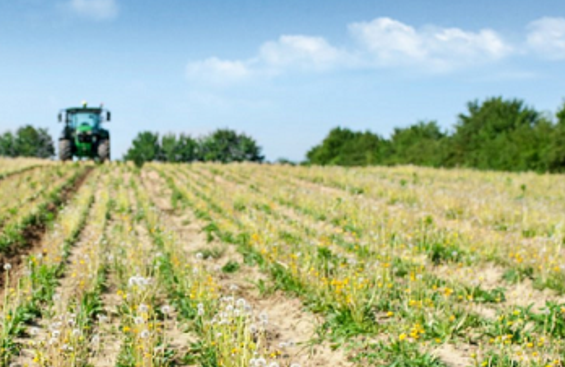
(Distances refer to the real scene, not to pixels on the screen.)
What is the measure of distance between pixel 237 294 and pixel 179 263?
118cm

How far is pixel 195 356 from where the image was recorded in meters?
6.00

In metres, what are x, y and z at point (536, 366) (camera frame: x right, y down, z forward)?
(1.92, 1.43, 5.15)

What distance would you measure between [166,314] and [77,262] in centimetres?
297

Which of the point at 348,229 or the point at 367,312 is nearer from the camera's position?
the point at 367,312

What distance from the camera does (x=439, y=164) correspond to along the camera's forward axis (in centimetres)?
6551

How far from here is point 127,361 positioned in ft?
18.3

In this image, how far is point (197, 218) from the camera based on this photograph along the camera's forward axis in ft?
53.0

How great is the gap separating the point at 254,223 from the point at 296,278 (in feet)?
16.8

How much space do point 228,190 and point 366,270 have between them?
13084 mm

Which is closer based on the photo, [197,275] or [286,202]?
[197,275]

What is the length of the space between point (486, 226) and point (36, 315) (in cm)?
1011

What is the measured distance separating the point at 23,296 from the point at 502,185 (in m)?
21.2

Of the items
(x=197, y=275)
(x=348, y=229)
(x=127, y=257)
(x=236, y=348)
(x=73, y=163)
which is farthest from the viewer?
(x=73, y=163)

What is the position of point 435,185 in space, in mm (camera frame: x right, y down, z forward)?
(5613, 213, 25397)

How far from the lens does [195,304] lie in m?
7.20

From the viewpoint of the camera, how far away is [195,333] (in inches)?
264

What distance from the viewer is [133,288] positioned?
7.81 meters

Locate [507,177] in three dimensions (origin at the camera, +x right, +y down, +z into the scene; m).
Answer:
(9.59, -0.07, 30.18)

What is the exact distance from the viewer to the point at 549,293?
851cm

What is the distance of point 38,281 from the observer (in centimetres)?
813

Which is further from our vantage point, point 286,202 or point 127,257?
point 286,202

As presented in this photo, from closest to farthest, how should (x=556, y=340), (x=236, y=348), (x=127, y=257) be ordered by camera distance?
(x=236, y=348)
(x=556, y=340)
(x=127, y=257)
